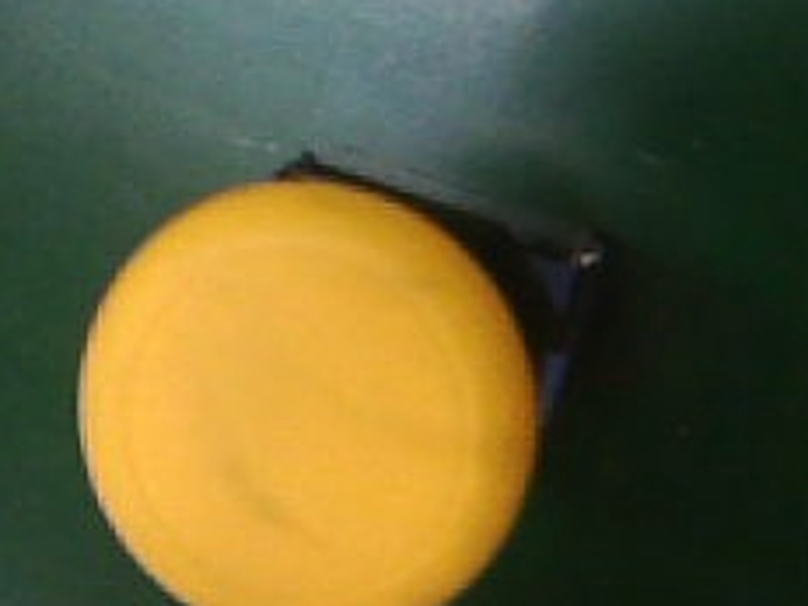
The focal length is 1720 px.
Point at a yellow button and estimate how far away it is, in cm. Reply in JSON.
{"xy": [309, 397], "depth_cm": 14.0}
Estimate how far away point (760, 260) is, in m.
0.204
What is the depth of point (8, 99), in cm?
21.3
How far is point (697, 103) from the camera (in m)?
0.202
